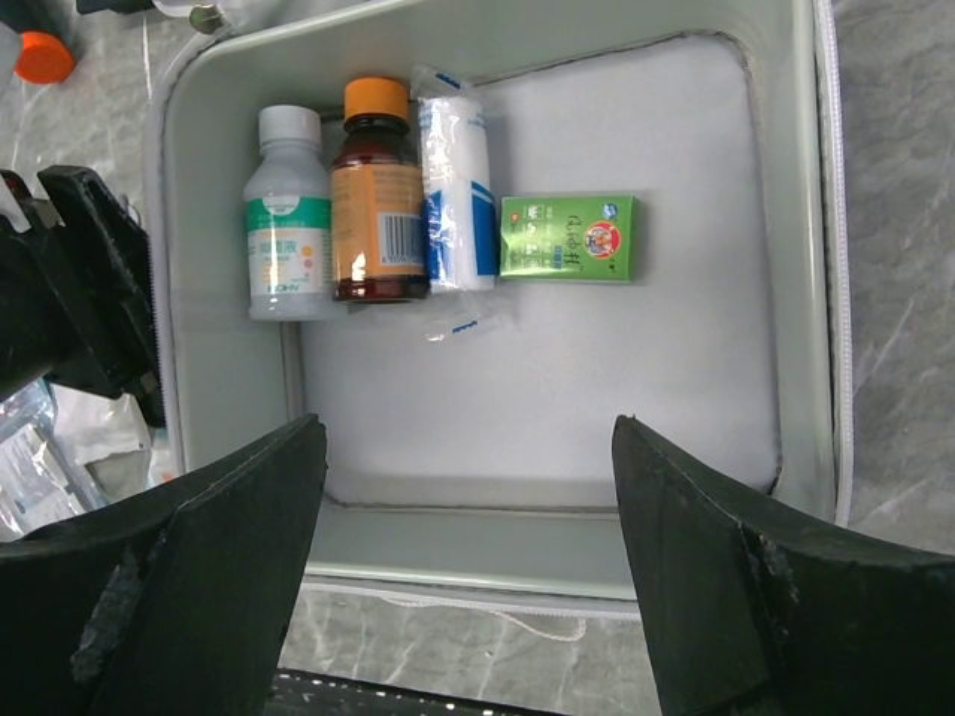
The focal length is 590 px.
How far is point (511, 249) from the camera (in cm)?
25.7
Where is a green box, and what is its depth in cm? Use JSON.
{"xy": [555, 237], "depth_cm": 25.0}
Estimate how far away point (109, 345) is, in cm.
24.7
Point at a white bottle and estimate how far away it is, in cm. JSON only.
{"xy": [287, 193], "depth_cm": 26.5}
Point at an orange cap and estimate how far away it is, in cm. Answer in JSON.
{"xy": [48, 63], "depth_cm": 36.0}
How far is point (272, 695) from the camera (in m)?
0.34
